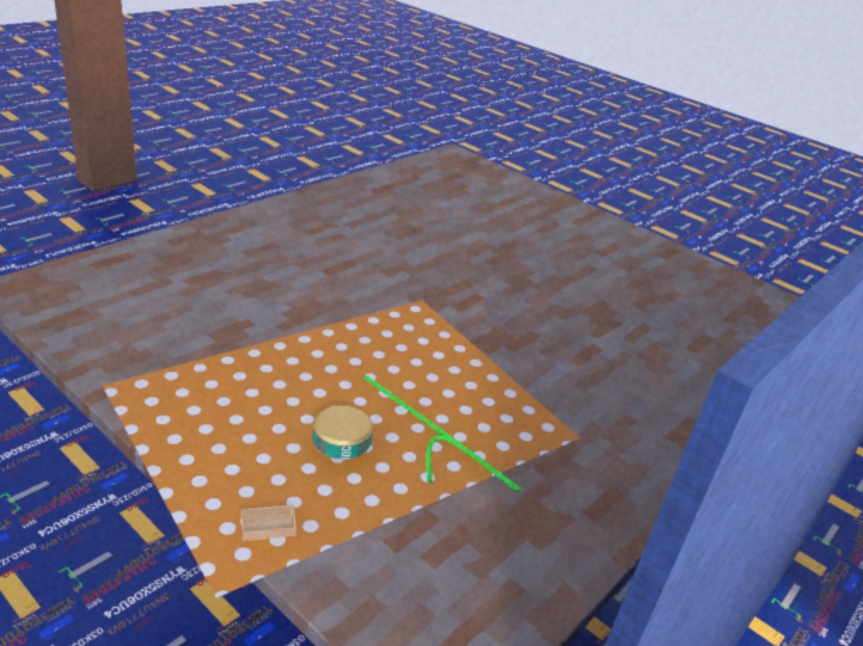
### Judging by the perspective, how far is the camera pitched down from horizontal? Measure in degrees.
33

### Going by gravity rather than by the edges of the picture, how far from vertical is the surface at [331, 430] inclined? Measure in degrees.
88

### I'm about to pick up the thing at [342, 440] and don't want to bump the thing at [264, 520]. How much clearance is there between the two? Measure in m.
0.110

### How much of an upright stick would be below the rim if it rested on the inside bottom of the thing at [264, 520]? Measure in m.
0.012

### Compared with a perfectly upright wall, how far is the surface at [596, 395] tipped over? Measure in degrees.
90

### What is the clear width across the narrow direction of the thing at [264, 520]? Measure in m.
0.035

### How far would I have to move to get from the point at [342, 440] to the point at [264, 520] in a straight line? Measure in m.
0.156

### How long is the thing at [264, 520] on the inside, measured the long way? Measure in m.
0.062

